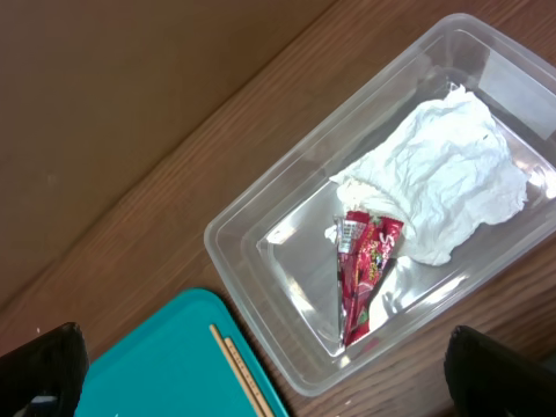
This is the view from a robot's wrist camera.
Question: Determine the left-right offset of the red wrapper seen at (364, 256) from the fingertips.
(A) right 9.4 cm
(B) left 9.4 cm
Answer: (A) right 9.4 cm

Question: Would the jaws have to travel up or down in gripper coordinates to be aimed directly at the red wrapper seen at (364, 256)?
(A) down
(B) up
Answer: (A) down

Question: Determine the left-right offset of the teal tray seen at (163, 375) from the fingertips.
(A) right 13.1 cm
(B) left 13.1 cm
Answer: (B) left 13.1 cm

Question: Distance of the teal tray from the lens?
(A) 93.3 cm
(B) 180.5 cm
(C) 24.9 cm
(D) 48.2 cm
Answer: (D) 48.2 cm

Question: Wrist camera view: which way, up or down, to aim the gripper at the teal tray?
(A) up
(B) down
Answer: (B) down

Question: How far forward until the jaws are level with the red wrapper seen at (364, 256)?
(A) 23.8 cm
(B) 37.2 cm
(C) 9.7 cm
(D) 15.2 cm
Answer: (A) 23.8 cm

